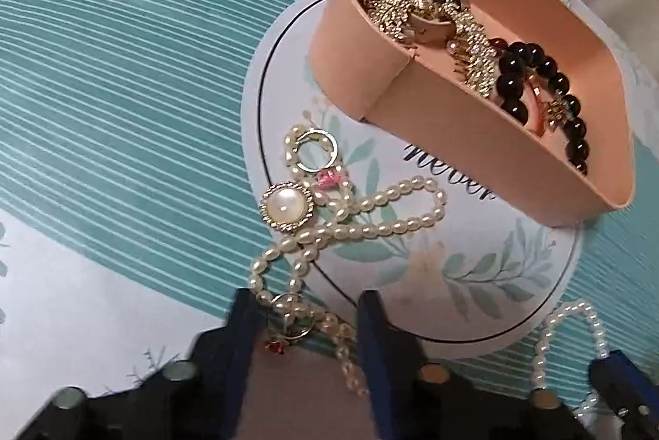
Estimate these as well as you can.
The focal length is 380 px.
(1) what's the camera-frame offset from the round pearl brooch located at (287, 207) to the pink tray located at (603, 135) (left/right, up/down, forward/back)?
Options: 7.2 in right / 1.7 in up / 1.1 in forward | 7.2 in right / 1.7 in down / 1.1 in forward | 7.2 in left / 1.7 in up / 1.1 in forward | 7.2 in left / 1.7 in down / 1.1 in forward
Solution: 7.2 in right / 1.7 in up / 1.1 in forward
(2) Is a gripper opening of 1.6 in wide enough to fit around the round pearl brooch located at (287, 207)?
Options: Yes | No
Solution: Yes
